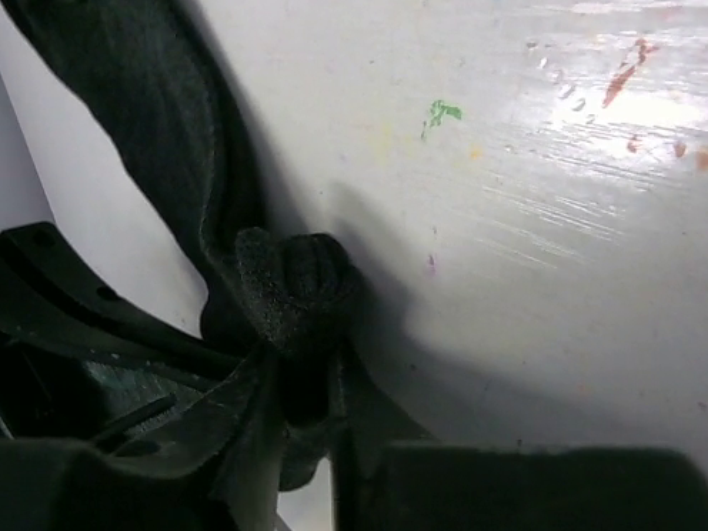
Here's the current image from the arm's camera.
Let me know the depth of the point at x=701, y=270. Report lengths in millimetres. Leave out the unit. 69
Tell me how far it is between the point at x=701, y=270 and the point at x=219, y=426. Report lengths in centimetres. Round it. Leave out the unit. 7
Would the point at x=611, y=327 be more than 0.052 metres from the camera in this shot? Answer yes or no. Yes
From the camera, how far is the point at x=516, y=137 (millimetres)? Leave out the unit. 84
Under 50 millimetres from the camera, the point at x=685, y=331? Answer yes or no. No
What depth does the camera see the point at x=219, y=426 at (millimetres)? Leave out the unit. 83
